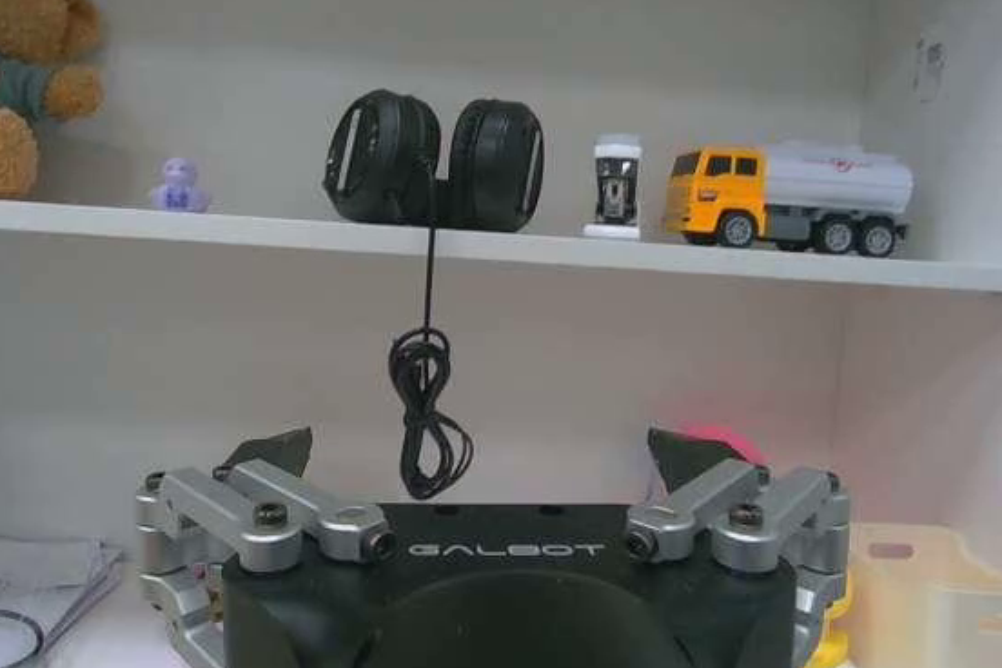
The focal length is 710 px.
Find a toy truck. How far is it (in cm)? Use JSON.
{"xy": [790, 195], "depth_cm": 59.6}
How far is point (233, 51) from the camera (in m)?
0.68
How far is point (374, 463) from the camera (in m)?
0.72
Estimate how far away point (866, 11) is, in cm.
73.1
